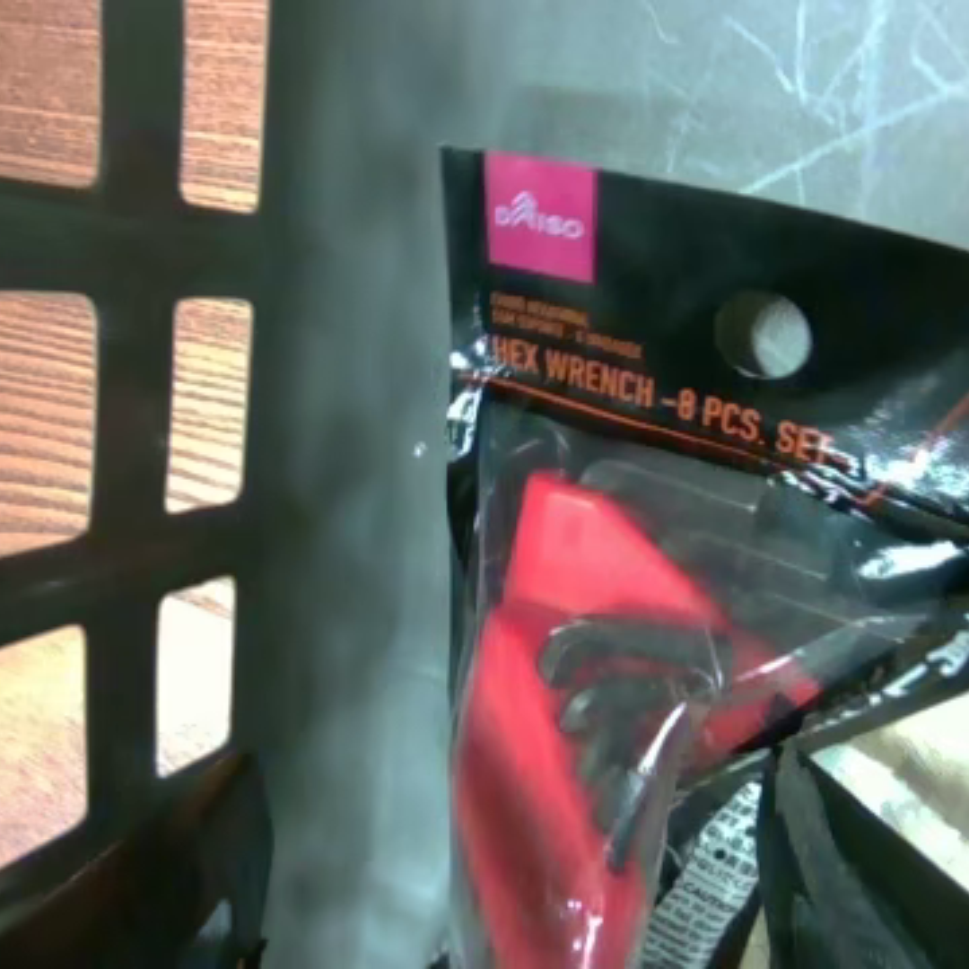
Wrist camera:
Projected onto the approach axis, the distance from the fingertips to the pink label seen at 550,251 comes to 0.030 metres.
